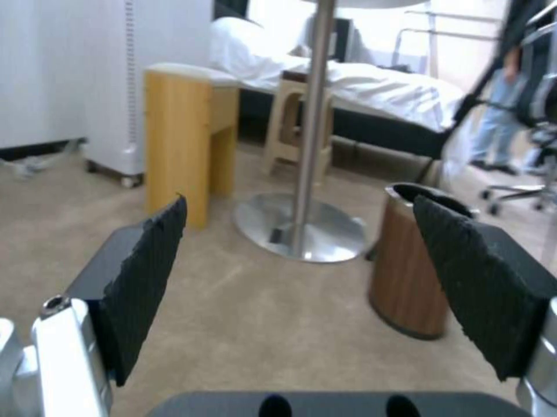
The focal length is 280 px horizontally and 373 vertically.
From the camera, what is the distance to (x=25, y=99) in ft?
4.351

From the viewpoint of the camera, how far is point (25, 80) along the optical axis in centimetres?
131.9

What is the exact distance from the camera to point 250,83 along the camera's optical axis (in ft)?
7.579

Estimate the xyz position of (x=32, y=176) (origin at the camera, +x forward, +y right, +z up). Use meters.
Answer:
(1.196, -1.049, 0.100)

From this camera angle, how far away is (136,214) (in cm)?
105.7

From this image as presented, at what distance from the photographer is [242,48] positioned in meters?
2.290

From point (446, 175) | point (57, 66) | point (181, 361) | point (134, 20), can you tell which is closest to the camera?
point (181, 361)

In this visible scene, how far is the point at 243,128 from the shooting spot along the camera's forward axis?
2.527 meters

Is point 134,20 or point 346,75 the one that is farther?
point 346,75

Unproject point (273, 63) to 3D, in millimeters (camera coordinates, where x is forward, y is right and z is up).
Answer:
(2210, -35, 853)

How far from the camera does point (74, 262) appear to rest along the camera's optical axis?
774 mm

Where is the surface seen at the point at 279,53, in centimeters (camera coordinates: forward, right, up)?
(223.5, 1.5, 92.2)

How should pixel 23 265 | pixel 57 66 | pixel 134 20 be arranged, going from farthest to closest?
pixel 57 66 → pixel 134 20 → pixel 23 265

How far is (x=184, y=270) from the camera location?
2.685ft

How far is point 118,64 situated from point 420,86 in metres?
1.775

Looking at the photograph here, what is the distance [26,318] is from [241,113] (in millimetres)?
2003

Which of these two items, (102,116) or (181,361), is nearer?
(181,361)

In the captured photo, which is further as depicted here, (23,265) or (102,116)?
(102,116)

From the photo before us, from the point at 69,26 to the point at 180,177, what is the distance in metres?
1.074

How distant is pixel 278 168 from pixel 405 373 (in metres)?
1.345

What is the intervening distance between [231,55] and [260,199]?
1.402m

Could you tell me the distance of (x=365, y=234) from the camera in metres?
1.191

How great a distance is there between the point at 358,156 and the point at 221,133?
179.5 centimetres
